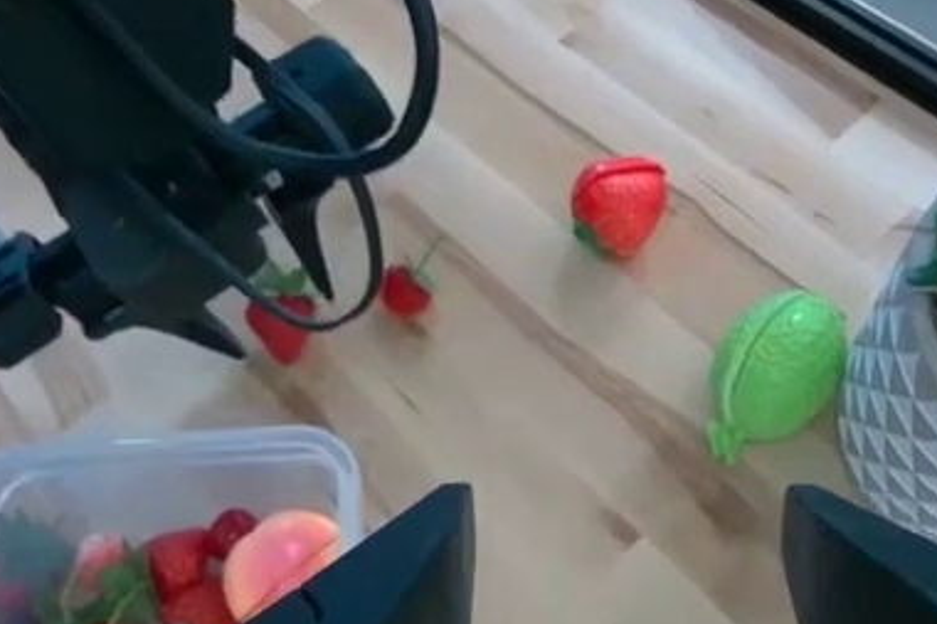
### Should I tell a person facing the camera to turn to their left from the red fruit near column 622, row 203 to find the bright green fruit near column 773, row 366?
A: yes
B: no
A

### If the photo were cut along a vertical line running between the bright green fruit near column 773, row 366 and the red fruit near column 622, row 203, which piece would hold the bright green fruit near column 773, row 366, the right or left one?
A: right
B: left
A

